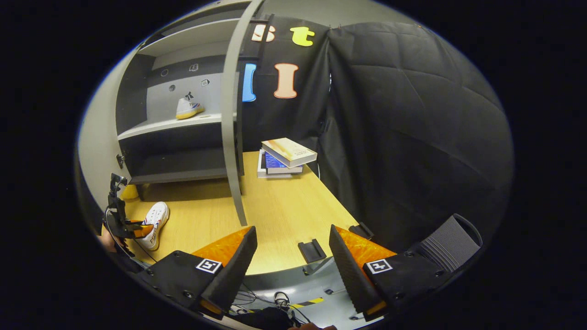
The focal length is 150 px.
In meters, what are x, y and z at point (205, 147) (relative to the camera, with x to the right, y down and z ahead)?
(-0.421, -0.111, 0.601)

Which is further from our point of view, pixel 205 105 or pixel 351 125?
pixel 351 125

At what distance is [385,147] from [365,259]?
26.81 inches

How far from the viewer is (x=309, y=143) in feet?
3.38

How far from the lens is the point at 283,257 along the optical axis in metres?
0.33

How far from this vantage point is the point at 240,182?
587mm

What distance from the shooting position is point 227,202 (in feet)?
1.54

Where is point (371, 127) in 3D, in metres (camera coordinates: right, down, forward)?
(0.399, -0.239, 0.647)

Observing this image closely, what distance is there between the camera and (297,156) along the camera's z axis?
63.7 centimetres

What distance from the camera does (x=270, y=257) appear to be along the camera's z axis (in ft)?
1.07

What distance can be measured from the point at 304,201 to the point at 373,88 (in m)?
0.69

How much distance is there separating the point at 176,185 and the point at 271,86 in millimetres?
780

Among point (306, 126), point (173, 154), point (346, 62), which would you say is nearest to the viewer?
point (173, 154)

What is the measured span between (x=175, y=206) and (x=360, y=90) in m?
1.05

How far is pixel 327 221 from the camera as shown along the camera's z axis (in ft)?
1.53

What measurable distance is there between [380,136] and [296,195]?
51.2cm

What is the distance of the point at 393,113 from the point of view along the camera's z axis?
19.72 inches

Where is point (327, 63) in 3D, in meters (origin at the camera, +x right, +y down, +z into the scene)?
(0.240, -0.851, 0.759)

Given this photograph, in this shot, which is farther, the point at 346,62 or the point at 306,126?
the point at 306,126

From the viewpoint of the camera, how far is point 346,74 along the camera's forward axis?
0.67m

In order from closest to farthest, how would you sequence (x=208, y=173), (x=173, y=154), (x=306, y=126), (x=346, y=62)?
1. (x=208, y=173)
2. (x=173, y=154)
3. (x=346, y=62)
4. (x=306, y=126)

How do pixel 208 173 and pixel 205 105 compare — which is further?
pixel 205 105

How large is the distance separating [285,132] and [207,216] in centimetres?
74.3
